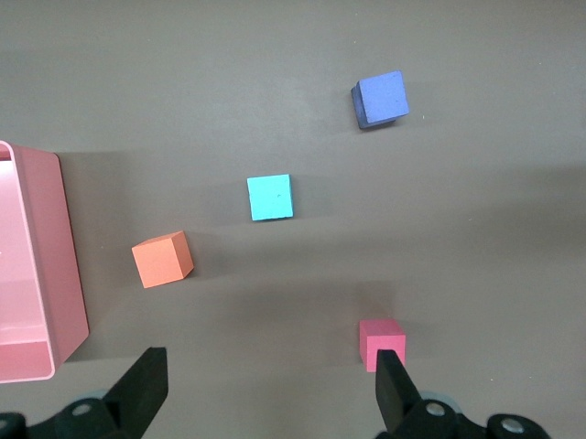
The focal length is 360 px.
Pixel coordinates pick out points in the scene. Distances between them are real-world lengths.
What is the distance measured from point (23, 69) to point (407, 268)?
2.161 ft

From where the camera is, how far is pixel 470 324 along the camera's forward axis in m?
0.593

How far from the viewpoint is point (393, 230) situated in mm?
566

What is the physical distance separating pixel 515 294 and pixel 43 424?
65.5cm

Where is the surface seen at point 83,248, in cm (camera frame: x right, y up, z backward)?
(-33.7, -3.9, -56.0)

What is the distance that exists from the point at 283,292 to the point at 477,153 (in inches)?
14.85

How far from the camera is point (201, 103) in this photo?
20.89 inches

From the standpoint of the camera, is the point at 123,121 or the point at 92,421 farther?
the point at 123,121

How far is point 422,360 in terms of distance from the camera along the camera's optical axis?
0.601m

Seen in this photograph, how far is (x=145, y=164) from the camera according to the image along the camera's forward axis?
21.35 inches

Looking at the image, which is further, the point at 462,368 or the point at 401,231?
the point at 462,368

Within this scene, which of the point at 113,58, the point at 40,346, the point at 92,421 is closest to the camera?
the point at 92,421

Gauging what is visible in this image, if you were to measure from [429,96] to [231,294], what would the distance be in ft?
1.440

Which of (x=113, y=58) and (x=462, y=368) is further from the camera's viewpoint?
(x=462, y=368)

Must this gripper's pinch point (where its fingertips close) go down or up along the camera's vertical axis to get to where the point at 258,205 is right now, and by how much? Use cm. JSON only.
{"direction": "up", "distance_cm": 8.7}

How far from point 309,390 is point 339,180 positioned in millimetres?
361

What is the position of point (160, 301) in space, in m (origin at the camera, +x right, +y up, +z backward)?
(-0.220, -0.127, -0.576)

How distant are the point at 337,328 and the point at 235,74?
0.432 meters

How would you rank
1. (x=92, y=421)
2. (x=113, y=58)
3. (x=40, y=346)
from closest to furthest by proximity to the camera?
(x=92, y=421) → (x=113, y=58) → (x=40, y=346)

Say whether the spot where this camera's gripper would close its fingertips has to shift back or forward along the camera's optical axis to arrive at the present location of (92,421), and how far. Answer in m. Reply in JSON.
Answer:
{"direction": "back", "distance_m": 0.066}

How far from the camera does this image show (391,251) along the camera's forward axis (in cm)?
57.2

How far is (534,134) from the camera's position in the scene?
548mm

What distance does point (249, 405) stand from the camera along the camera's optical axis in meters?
0.608

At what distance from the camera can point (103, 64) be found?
20.45 inches

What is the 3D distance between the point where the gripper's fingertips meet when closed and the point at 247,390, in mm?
498

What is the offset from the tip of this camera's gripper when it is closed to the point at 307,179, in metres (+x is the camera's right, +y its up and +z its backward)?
(0.028, 0.130, -0.387)

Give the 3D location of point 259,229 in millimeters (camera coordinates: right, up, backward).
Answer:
(-57, -9, -562)
